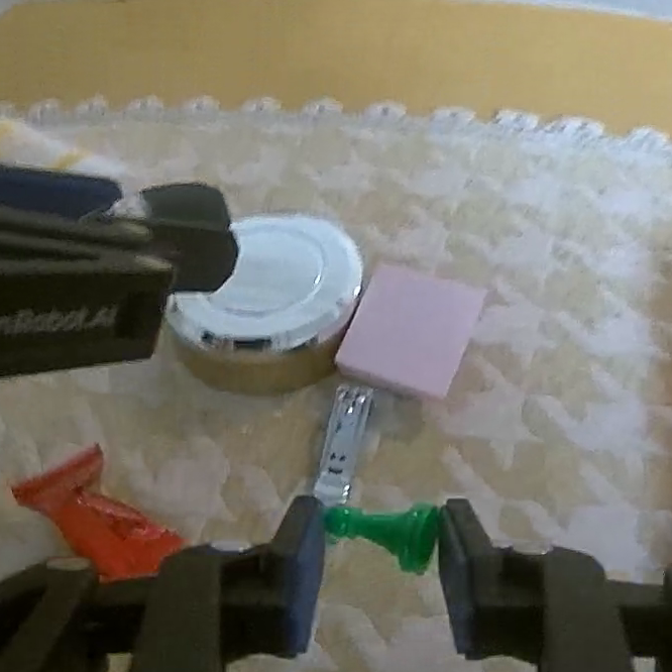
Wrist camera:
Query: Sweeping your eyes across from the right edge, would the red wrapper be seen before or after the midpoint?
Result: After
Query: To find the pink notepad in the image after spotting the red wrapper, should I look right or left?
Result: Right
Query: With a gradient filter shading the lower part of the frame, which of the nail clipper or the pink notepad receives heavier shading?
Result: The nail clipper
